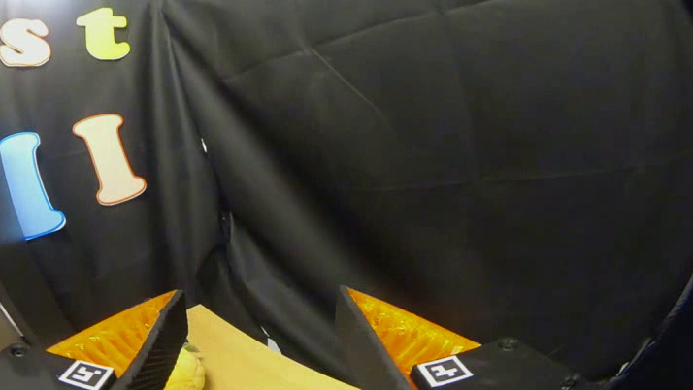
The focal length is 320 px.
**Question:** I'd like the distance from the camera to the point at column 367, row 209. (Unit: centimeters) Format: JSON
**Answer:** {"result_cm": 71.7}

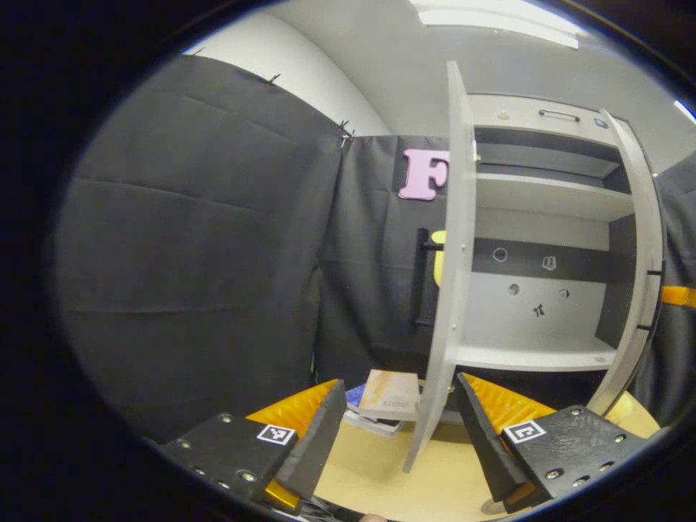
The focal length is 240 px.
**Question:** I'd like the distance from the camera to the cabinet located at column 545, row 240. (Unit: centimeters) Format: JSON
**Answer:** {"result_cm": 54.7}

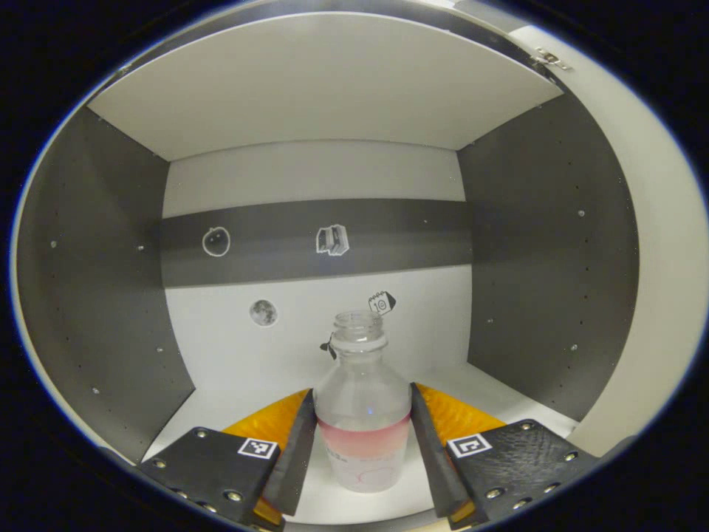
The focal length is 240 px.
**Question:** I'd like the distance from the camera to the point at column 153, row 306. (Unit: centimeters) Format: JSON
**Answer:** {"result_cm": 24.7}

